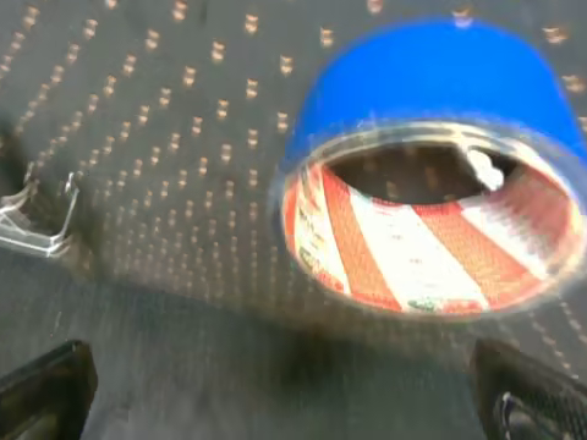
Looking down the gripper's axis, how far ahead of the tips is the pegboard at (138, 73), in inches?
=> 3.7 in
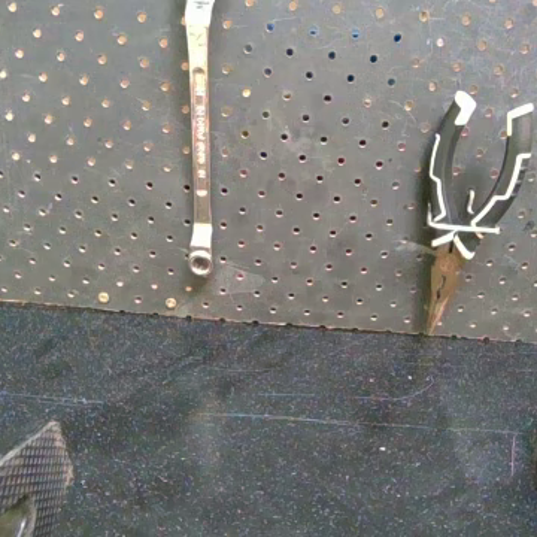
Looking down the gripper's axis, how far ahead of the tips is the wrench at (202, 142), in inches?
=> 9.5 in
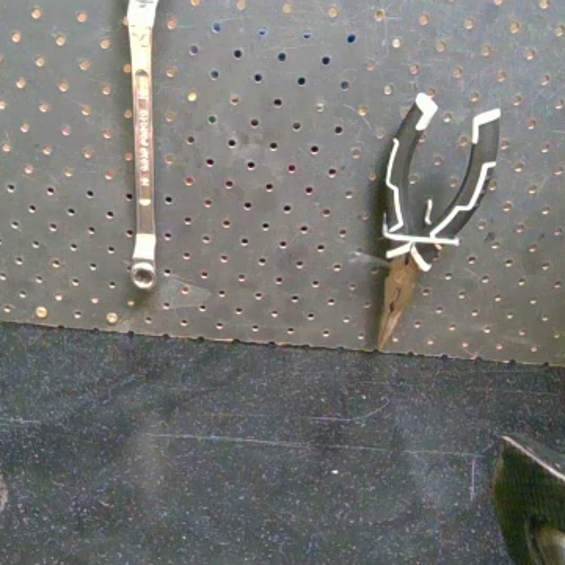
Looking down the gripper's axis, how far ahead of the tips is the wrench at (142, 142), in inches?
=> 9.4 in
